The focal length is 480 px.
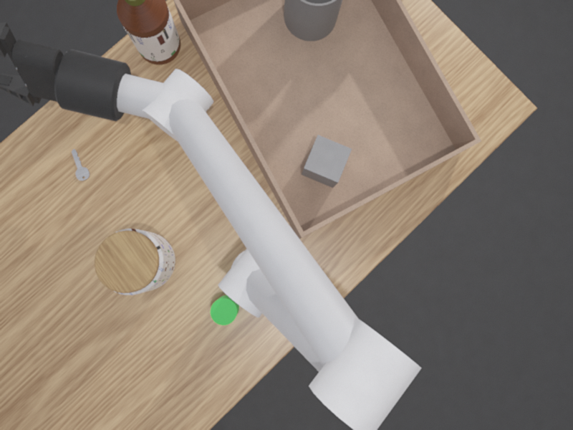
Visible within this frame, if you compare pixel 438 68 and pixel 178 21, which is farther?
pixel 178 21

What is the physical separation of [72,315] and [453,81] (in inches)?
27.80

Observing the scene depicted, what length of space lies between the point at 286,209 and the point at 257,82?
0.226m

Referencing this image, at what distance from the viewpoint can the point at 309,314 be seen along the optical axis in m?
0.410

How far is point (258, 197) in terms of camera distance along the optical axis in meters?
0.489

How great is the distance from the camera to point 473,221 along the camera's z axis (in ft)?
5.668

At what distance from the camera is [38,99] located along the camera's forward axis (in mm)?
649

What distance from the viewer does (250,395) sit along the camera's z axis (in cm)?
163.8

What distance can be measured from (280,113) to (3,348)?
0.552 metres

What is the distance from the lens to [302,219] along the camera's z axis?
75.3 centimetres

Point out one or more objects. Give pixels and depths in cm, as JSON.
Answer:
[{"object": "jar", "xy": [134, 261], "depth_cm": 62.8}, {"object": "cylinder", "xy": [224, 310], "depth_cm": 68.0}, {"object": "block", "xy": [326, 161], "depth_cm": 70.7}, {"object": "key", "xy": [80, 169], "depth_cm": 74.5}]

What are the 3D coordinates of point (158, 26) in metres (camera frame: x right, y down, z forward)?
(-0.176, -0.260, 0.661)

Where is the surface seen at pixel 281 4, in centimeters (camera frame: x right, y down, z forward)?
(-0.8, -34.3, 78.4)

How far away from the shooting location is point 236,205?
1.600 feet

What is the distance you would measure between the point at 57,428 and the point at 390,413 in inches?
48.37

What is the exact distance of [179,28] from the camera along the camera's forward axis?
0.775 metres

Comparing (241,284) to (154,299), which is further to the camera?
(154,299)
